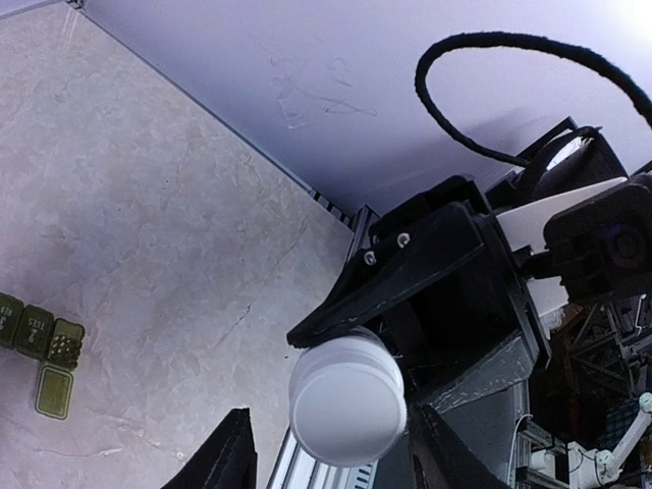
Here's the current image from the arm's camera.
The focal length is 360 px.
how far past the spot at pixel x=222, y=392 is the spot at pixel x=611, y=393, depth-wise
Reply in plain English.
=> Along the optical axis, the spot at pixel x=611, y=393 is offset behind the spot at pixel x=222, y=392 by 205.1 cm.
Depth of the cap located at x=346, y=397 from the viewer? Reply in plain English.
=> The image puts the cap located at x=346, y=397 at a depth of 7.9 cm.
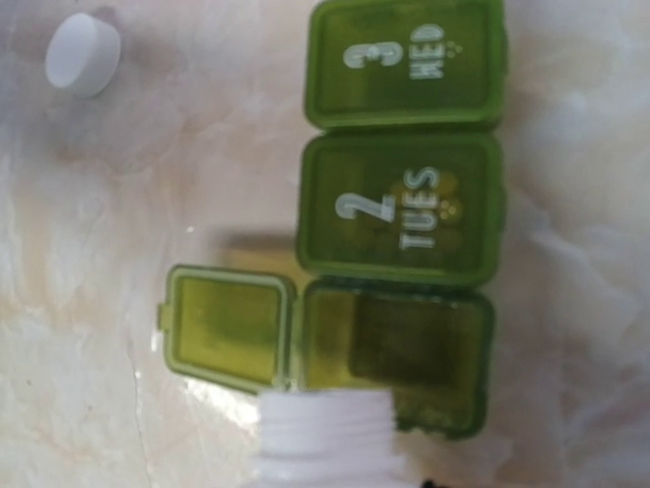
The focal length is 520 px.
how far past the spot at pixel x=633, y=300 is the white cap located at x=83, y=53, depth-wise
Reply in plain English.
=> Along the optical axis, the white cap located at x=83, y=53 is offset behind the spot at pixel x=633, y=300 by 6.6 cm.
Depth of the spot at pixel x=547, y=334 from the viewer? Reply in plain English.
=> The image puts the spot at pixel x=547, y=334 at a depth of 10.6 cm.
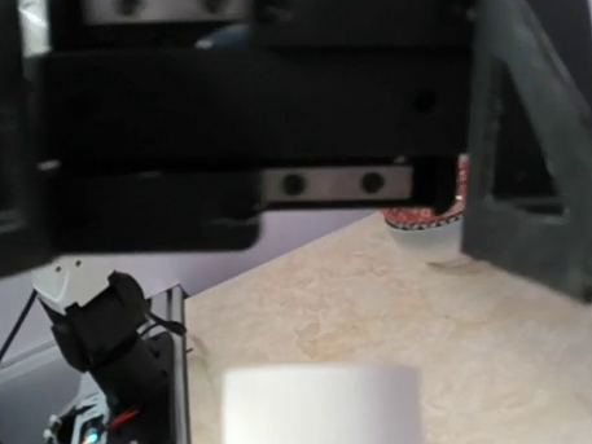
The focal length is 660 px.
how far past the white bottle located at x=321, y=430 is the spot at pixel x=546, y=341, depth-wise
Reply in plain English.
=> Along the optical axis, the spot at pixel x=546, y=341 is offset behind the white bottle located at x=321, y=430 by 42.7 cm.
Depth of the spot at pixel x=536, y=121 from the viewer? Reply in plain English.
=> The image puts the spot at pixel x=536, y=121 at a depth of 10.5 cm.
